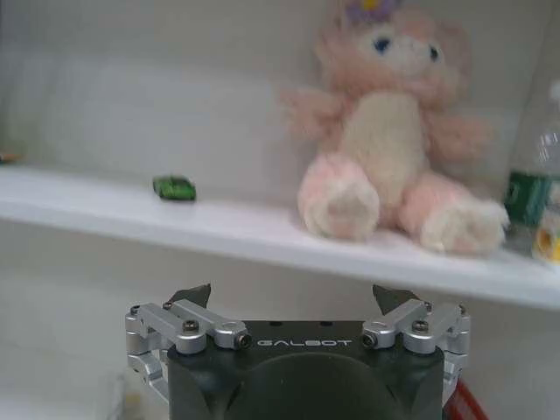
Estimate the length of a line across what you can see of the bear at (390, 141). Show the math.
Actual size ≈ 24.2 cm
Endpoints: (371, 23), (406, 233)
Size in pixels = √((406 - 371)² + (233 - 23)²) = 213 px
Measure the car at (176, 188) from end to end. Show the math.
Actual size ≈ 4.9 cm
Endpoints: (153, 188), (195, 188)
Size in pixels = 195 - 153 = 42 px
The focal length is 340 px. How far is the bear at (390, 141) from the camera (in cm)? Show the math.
Distance from the camera = focal length × actual size / size in pixels = 340 × 24.2 / 213 = 38.6 cm
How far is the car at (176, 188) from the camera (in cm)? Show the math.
Distance from the camera = focal length × actual size / size in pixels = 340 × 4.9 / 42 = 39.7 cm
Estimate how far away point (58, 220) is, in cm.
29.7
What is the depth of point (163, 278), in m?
0.567
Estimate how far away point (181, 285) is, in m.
0.569
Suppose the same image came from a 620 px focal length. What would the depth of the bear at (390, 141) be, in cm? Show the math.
Distance from the camera = focal length × actual size / size in pixels = 620 × 24.2 / 213 = 70.4 cm
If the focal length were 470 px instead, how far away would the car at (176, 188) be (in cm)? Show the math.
Distance from the camera = focal length × actual size / size in pixels = 470 × 4.9 / 42 = 54.8 cm
